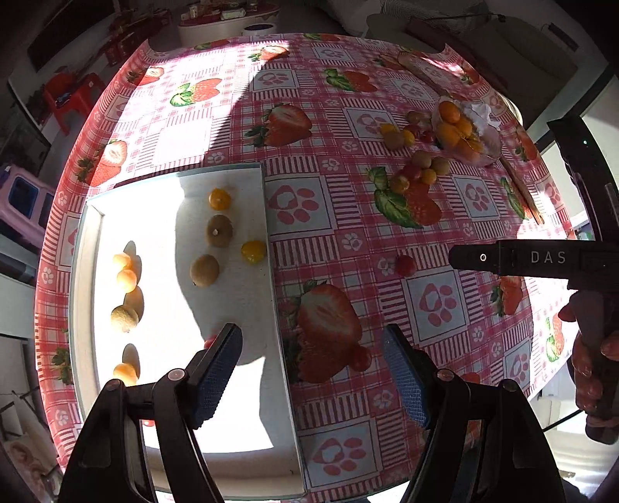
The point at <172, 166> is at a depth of 0.23 m.
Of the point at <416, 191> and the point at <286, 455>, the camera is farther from the point at <416, 191>.
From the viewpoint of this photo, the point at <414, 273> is 0.22 m away.
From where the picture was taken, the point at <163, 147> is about 0.23 m away.
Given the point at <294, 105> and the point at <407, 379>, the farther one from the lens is the point at <294, 105>.
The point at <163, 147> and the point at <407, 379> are 0.33 m apart.
